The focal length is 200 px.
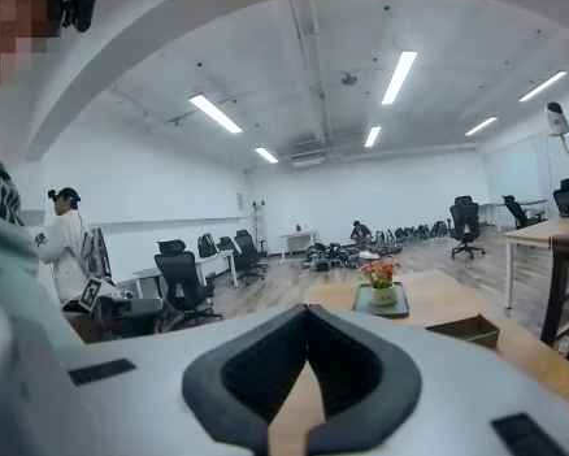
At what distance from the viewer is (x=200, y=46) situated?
5.890ft

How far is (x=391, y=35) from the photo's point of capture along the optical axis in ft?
5.870

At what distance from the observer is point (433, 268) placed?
8.965 feet

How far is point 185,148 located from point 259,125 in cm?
168.5

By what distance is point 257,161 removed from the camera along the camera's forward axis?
5.975 metres

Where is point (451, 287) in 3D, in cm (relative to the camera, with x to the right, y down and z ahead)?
(78.8, 30.7, 73.2)

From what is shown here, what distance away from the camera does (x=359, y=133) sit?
501.7cm

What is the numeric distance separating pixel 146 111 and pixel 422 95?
17.826ft

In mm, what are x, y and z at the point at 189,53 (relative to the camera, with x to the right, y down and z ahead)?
(-1295, -2160, 1870)

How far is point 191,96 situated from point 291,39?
141.0cm

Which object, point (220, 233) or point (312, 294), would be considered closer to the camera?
point (312, 294)

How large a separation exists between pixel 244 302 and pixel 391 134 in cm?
568.3

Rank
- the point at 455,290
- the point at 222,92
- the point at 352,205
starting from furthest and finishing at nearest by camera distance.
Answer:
the point at 352,205
the point at 222,92
the point at 455,290

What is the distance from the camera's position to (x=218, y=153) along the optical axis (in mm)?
4700

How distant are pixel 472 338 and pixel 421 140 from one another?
6.151 m

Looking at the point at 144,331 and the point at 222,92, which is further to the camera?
the point at 222,92

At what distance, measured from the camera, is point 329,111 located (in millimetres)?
3990

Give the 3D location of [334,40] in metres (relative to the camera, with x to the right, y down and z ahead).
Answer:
(0.625, -2.621, 2.004)

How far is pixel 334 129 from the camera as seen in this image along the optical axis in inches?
196.59

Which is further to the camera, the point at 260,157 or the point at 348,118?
the point at 260,157

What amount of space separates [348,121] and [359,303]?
16.738 ft

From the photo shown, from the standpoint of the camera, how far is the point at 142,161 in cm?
284.3

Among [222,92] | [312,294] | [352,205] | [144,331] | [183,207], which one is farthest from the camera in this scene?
[352,205]
